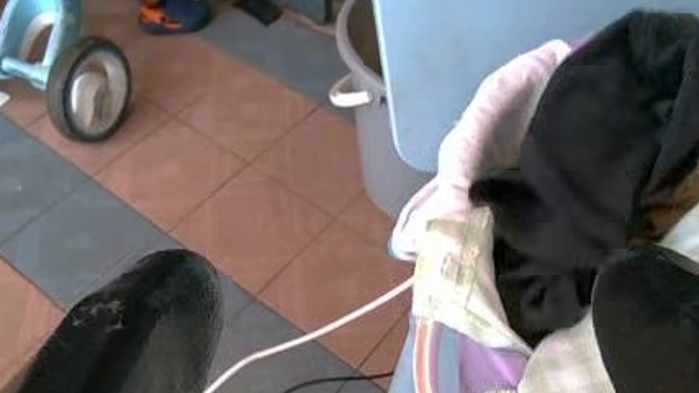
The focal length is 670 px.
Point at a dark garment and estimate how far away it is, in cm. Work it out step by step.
Pixel: (631, 110)
Edges: (533, 117), (641, 203)
Apparent size = sqrt((641 - 533)^2 + (203 - 117)^2) = 138 px
True size ≈ 6.0 cm
Distance from the camera = focal length * true size / apparent size = 670 * 6.0 / 138 = 29.1 cm
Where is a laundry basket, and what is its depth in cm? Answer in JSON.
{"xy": [360, 51], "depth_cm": 87.8}
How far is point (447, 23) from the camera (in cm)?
41.9
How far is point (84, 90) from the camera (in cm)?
103.8
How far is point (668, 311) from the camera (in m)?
0.079
